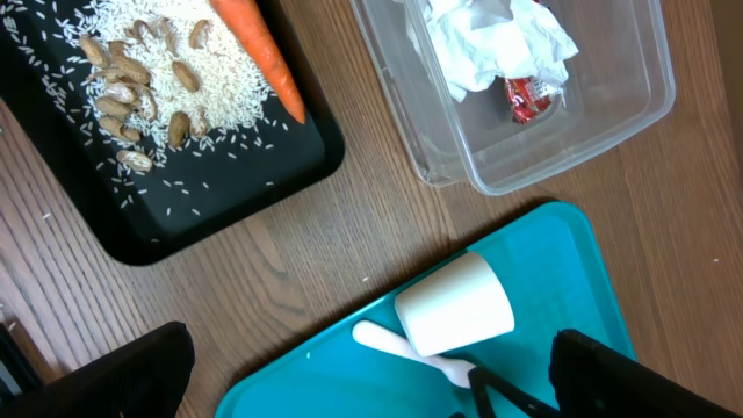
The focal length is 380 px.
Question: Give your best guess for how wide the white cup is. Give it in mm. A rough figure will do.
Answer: roughly 92mm

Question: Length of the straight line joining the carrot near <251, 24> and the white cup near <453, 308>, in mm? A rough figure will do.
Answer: roughly 273mm

